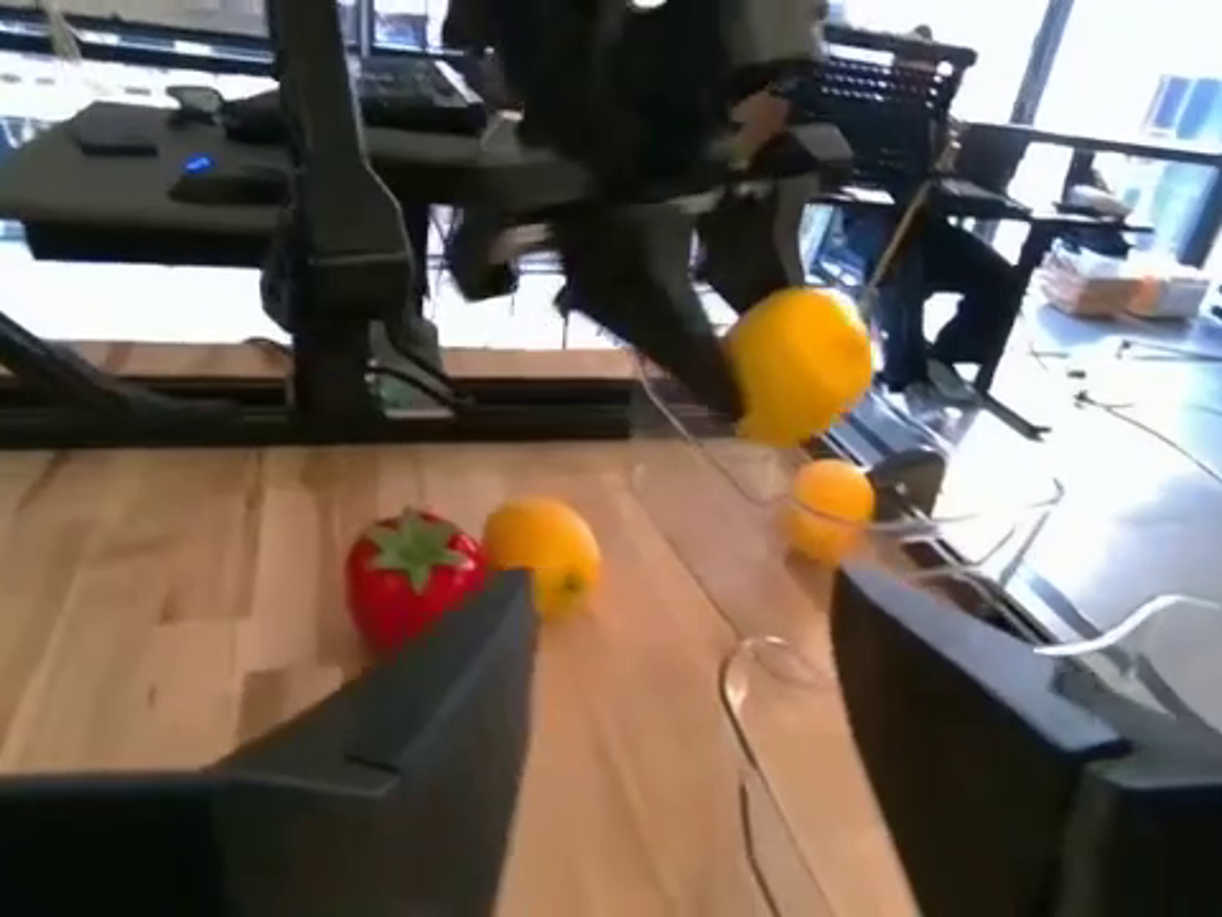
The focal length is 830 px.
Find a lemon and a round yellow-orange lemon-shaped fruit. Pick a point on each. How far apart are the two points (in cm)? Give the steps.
Lemon: at (800, 340), depth ~ 26.8 cm
Round yellow-orange lemon-shaped fruit: at (535, 536), depth ~ 43.3 cm
Gap in the image plane ~ 12.8 cm
Depth gap = 43.3 - 26.8 = 16.5 cm
Total distance = sqrt(gap in the image plane**2 + depth gap**2) = sqrt(12.8**2 + 16.5**2) = 20.9 cm
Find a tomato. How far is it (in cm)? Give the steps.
Position in the image: (416, 564)
Edges: (352, 615), (457, 531)
Apparent size = sqrt((457 - 352)**2 + (615 - 531)**2) = 134 px
True size ~ 6.2 cm
Distance = focal length * true size / apparent size = 830 * 6.2 / 134 = 38.4 cm
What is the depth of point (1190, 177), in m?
4.75
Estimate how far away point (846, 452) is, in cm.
64.6
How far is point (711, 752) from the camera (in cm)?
38.6
